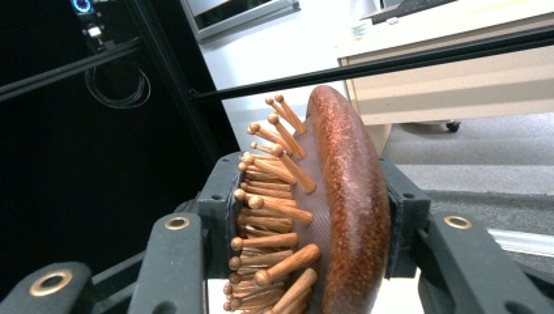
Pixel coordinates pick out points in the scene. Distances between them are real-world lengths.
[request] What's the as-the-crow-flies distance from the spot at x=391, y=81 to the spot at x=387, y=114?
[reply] 0.16 m.
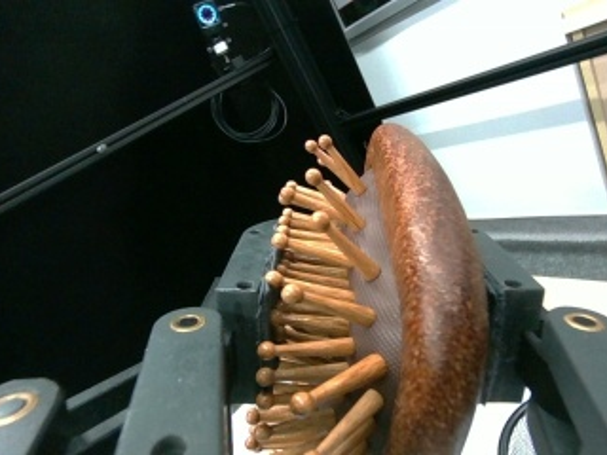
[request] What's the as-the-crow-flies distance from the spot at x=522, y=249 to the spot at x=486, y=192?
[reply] 0.25 m.
